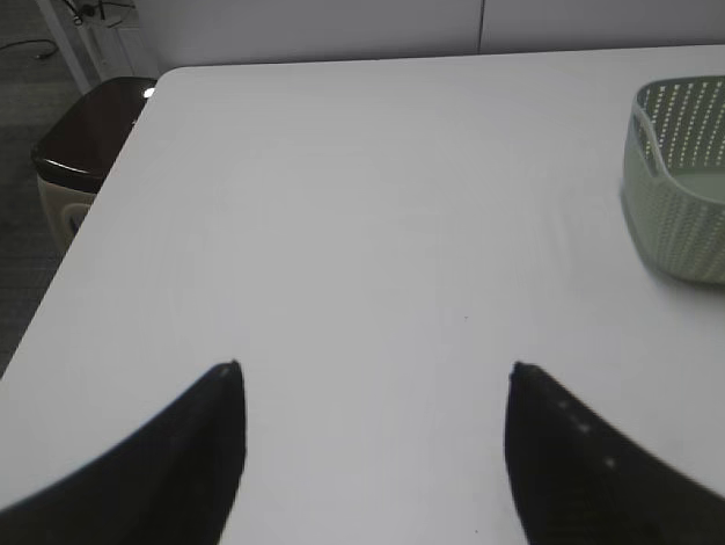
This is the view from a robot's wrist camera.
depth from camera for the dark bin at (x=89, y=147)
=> 72.5 centimetres.
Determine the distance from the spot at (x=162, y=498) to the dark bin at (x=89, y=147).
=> That's roughly 74.6 centimetres.
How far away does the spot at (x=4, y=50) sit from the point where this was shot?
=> Its depth is about 218.8 centimetres.
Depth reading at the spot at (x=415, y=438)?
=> It's about 37.7 centimetres away.
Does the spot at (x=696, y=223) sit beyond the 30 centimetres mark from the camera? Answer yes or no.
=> Yes
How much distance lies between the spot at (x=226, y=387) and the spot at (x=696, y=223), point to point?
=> Somewhere around 37.3 centimetres.
